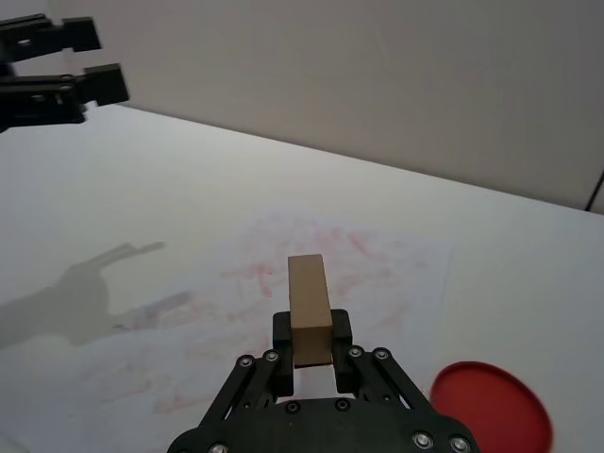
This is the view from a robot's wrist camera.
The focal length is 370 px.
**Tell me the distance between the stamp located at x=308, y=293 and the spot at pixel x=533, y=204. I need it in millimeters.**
386 millimeters

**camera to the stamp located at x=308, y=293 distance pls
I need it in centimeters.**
16.7 centimeters

